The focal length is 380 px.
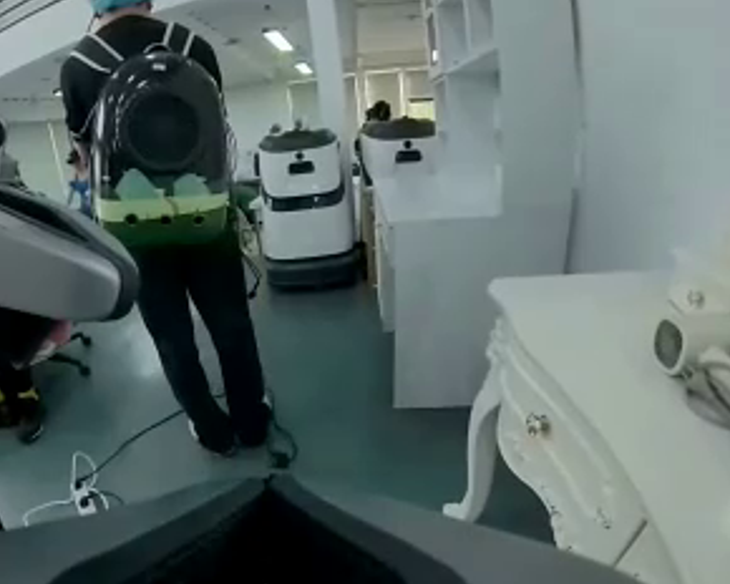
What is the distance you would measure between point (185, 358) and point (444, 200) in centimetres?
114.3

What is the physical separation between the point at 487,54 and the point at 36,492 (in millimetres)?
2324

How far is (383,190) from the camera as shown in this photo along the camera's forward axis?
1772mm

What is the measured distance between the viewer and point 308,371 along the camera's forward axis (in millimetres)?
1829

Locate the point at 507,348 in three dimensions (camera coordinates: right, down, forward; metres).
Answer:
(0.244, 0.094, 0.648)

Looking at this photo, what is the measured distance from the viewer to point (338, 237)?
2.686 metres

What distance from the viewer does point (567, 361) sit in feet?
1.649

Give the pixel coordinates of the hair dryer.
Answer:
(698, 336)

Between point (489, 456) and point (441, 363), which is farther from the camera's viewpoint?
point (441, 363)

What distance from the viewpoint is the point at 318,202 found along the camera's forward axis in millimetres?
2531

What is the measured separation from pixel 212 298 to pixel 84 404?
113.8 centimetres

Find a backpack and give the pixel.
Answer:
(157, 220)

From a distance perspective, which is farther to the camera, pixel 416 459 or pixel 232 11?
pixel 232 11

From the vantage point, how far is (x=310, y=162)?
2412mm

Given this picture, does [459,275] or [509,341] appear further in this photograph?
[459,275]

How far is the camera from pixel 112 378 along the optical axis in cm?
175.1

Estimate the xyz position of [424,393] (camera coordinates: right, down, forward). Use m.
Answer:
(0.243, 0.403, 1.510)

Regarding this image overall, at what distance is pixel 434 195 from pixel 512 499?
1174mm

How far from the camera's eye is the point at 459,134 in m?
1.821
